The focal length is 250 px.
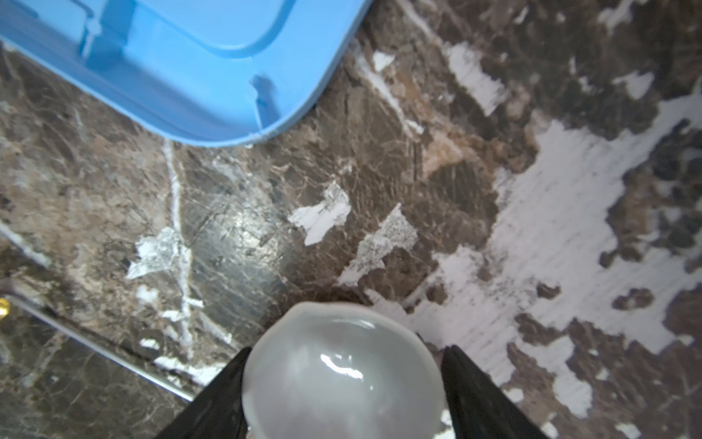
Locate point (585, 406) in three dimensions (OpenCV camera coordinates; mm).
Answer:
(100, 74, 104)

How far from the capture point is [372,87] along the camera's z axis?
8.3 centimetres

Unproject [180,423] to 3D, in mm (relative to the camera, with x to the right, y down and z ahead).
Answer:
(-42, 47, 61)

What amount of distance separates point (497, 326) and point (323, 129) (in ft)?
0.321

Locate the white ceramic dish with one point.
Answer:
[342, 379]

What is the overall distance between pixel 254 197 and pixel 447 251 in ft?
0.245

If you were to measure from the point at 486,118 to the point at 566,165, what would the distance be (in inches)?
1.28

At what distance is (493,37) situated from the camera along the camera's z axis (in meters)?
0.079

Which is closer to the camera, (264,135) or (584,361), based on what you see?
(264,135)

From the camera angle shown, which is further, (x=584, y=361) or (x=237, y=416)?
(x=584, y=361)

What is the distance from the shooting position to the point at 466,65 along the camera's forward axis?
0.264 ft

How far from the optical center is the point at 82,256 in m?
0.097

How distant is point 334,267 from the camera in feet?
0.313

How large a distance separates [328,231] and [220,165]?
4.5 centimetres

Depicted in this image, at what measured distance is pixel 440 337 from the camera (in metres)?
0.100

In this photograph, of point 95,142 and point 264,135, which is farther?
point 95,142

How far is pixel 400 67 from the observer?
8.1 centimetres

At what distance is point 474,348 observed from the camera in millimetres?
100
